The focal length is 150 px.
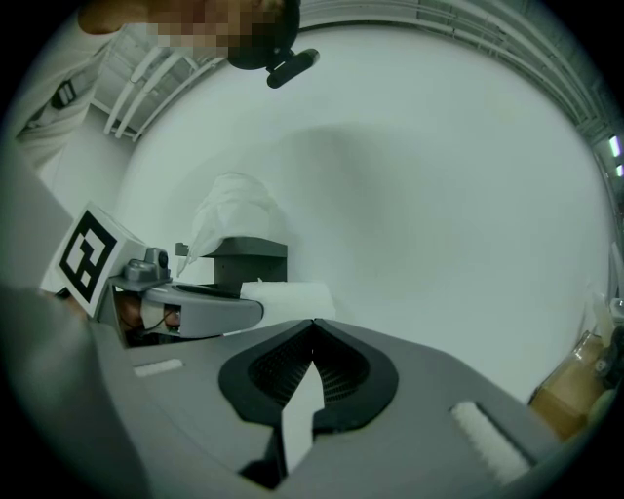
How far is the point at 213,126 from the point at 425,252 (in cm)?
67.6

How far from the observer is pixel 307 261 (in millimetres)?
228

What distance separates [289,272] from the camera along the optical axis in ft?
0.766

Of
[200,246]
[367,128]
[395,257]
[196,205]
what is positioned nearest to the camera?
[200,246]

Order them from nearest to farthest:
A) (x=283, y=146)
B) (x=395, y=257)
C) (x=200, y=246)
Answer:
(x=200, y=246)
(x=395, y=257)
(x=283, y=146)

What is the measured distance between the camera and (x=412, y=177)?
0.202 m

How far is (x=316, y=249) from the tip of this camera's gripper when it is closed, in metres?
0.130

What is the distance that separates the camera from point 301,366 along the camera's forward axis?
91mm

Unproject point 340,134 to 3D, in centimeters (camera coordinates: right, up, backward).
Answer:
(5.1, 21.4, -23.9)

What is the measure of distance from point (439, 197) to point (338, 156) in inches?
7.23

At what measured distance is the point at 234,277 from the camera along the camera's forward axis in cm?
25.4

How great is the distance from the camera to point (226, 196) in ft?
0.552

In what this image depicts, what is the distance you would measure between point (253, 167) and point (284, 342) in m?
0.321

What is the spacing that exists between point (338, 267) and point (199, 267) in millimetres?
304

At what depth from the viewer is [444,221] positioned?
185 mm

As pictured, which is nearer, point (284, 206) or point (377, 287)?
point (377, 287)

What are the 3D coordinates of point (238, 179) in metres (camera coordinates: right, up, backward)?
(-0.104, 0.093, -0.180)

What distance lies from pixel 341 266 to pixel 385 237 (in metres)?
0.079

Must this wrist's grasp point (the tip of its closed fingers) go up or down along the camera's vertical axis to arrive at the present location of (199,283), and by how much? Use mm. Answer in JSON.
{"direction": "down", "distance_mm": 28}

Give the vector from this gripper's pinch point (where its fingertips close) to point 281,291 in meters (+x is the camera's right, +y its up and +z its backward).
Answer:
(-0.030, 0.002, -0.055)

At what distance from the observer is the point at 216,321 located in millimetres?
102

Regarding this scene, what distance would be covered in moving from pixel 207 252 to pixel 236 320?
8.3 cm

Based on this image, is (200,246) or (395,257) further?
(395,257)

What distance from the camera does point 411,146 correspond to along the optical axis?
207 mm

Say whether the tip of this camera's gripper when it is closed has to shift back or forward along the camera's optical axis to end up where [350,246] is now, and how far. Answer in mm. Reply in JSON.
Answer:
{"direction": "forward", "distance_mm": 109}

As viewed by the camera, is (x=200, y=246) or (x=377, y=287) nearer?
(x=200, y=246)

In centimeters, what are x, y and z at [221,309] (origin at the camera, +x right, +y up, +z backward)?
(-7.8, -5.3, -10.7)
